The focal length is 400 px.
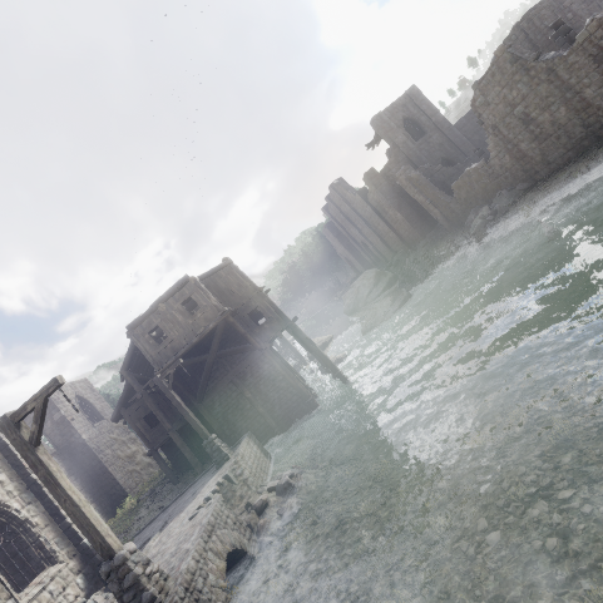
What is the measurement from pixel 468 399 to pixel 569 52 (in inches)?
724

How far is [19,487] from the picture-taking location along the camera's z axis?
45.6 feet

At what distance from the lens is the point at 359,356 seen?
27486 mm

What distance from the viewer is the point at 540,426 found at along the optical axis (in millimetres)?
7519

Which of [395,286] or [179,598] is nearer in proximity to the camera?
[179,598]

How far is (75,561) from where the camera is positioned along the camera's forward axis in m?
13.7

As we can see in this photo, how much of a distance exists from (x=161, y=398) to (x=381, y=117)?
34731 mm

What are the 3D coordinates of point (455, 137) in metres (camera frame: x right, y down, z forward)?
(16.04, -17.14, 41.77)

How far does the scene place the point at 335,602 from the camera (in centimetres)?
717

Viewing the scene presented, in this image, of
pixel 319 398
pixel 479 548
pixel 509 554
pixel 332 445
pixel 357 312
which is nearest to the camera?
pixel 509 554

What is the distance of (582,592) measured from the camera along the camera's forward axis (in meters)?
4.52

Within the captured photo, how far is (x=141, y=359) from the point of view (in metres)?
26.1

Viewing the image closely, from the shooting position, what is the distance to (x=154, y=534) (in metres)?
14.6

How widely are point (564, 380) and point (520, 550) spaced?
4.00 metres

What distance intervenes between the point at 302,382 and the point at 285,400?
2932 mm

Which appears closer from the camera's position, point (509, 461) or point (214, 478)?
point (509, 461)

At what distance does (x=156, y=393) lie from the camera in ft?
85.6

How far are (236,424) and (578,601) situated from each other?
20.4 metres

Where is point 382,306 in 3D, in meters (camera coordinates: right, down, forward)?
(7.88, 0.45, 39.13)

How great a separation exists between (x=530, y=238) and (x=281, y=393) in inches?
609

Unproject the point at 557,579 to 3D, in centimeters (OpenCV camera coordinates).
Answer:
(299, 325, 483)

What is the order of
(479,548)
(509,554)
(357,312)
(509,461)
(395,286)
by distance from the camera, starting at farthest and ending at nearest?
(357,312) > (395,286) > (509,461) > (479,548) > (509,554)
